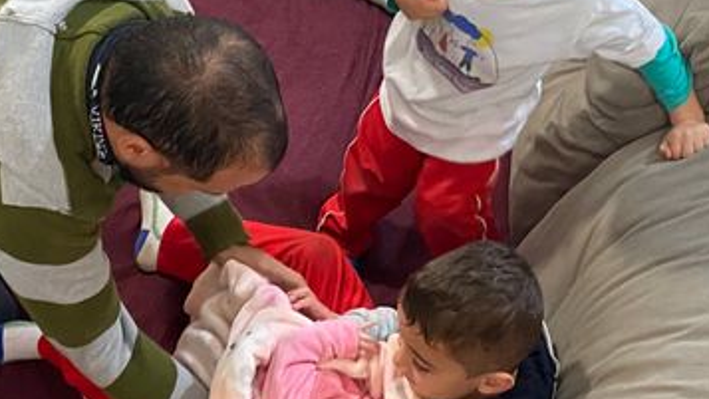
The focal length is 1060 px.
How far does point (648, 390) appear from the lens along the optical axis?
1.26m

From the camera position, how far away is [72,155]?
1.09 meters

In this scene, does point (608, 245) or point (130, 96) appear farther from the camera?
point (608, 245)

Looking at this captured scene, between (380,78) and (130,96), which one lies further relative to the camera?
(380,78)

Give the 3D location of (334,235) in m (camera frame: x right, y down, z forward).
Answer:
(-0.03, 0.06, 1.80)

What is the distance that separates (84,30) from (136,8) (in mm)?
75

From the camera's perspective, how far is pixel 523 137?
176 centimetres

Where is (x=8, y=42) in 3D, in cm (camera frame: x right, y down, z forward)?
(-35, -16, 106)

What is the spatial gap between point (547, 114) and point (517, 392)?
1.79 ft

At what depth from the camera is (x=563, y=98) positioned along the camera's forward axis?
170 centimetres

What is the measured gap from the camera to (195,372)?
1515 mm

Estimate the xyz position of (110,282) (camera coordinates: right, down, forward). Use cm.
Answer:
(-29, 10, 125)

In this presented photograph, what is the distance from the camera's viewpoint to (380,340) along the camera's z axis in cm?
152

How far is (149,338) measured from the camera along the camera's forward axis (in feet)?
4.94

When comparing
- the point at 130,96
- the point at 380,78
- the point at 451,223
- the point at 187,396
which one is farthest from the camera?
the point at 380,78

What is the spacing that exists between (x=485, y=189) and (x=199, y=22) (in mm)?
777

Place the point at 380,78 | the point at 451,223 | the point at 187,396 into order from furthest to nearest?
the point at 380,78
the point at 451,223
the point at 187,396

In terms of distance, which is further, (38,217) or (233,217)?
(233,217)

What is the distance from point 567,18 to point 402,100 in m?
0.30

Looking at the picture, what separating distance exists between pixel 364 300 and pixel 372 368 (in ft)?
0.68

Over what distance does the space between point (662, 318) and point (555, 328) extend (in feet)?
0.67

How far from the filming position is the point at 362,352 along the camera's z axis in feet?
4.92

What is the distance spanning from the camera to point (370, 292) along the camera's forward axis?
5.79 ft
